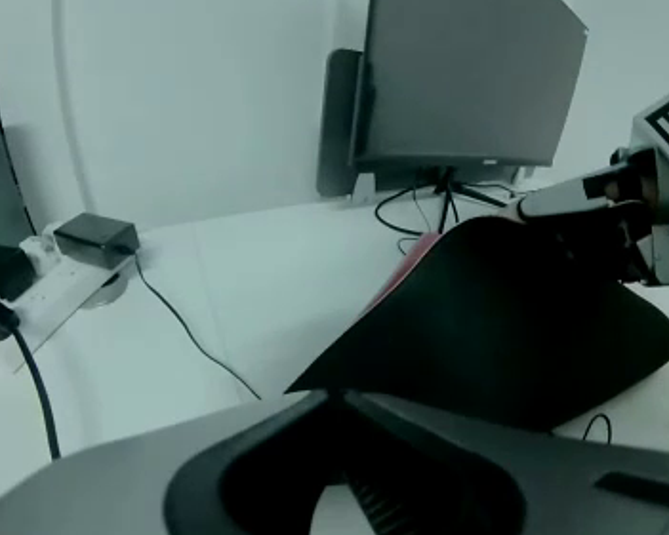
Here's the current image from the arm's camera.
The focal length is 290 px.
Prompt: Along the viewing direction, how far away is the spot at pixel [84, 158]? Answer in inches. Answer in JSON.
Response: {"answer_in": 13.3}

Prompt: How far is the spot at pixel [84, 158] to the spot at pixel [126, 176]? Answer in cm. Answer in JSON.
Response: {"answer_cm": 7.1}

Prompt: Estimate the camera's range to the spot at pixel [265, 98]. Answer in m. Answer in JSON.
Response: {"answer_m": 0.427}

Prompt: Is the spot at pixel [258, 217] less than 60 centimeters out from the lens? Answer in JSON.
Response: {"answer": true}

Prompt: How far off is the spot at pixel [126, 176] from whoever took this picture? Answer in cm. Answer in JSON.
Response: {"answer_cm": 38.6}

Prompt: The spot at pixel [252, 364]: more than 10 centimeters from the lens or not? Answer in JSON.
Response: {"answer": true}

